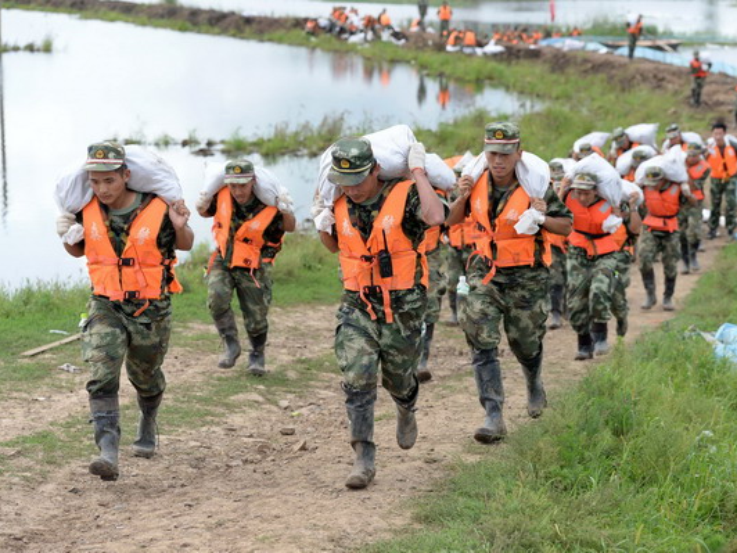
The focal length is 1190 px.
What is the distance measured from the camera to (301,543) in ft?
20.7

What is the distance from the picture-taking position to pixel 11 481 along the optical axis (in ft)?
25.0

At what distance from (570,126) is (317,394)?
20.0 m

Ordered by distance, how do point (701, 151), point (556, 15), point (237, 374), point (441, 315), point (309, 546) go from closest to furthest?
point (309, 546) → point (237, 374) → point (441, 315) → point (701, 151) → point (556, 15)

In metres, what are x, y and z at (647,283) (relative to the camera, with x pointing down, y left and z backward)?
(0.09, -3.52, -15.06)

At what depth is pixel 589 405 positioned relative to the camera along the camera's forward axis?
26.7 feet

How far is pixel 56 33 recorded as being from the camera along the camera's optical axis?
5322 cm

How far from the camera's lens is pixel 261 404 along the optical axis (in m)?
10.3

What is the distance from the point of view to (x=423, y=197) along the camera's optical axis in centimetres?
717

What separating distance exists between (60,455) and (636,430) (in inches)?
156

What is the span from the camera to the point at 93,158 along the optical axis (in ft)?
24.0

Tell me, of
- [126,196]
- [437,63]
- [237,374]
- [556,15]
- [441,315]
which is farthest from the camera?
[556,15]

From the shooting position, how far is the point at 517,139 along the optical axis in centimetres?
823

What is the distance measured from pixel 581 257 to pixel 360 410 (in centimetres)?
498

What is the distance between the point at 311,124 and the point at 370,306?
83.2ft

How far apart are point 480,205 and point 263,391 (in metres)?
3.23

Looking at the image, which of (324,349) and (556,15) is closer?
(324,349)

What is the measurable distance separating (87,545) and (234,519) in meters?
0.84

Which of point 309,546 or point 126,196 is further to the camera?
point 126,196

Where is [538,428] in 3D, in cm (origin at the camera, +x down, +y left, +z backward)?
(102, -113, -796)

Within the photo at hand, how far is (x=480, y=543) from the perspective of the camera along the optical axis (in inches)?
245

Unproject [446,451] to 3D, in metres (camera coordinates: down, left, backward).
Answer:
(1.21, -0.54, -8.26)

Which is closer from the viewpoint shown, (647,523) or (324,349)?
(647,523)
